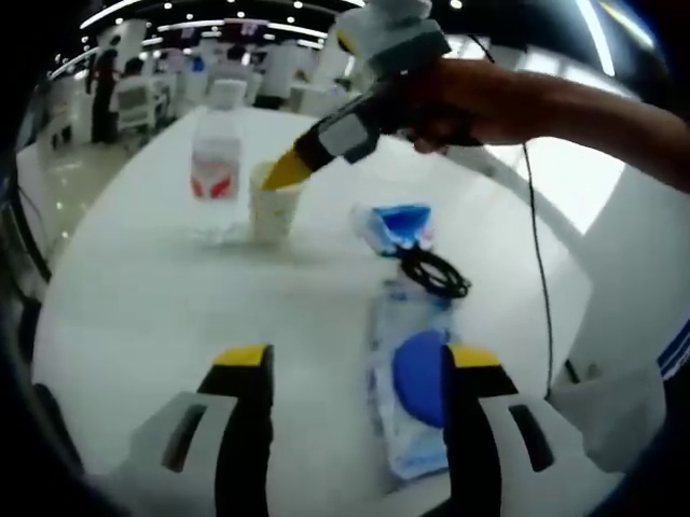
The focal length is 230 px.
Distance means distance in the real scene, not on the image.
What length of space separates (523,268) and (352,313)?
545 mm

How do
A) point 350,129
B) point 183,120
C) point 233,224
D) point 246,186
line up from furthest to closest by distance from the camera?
point 183,120
point 246,186
point 233,224
point 350,129

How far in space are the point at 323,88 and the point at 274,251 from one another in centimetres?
321.1

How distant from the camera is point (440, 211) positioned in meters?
0.539

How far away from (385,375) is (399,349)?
0.033 m

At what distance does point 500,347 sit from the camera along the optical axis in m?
0.266

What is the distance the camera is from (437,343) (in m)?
0.229

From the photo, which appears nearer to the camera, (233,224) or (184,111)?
(233,224)

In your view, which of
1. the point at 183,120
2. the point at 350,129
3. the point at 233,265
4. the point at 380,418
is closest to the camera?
the point at 350,129

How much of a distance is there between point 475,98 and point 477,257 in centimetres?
37.9

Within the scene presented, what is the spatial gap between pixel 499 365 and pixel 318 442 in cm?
14.1

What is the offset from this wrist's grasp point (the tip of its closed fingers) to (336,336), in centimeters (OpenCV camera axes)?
(-1.3, 2.8, 8.3)

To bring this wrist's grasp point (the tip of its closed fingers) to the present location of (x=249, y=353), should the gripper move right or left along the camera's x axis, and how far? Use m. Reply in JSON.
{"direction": "left", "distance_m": 0.046}

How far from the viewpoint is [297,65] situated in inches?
72.65

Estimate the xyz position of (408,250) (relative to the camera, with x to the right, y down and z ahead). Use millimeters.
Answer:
(79, -6, 329)

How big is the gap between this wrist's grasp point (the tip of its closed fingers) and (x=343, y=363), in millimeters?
81

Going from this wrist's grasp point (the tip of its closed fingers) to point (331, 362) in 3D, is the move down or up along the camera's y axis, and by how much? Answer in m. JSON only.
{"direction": "down", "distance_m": 0.045}

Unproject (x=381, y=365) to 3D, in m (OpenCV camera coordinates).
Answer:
(0.025, 0.100, 0.189)

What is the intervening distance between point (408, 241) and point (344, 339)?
0.197 m

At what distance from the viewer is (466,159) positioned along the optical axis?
4.755 feet

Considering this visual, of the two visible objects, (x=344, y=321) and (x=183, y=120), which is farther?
(x=183, y=120)

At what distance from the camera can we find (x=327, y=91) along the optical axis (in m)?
2.471

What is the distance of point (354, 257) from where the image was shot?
29.9cm

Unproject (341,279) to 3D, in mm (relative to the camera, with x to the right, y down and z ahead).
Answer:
(-15, 29, 264)

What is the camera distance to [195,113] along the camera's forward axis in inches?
22.23

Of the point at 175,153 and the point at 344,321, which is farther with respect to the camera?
the point at 175,153

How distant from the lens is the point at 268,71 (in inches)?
68.87
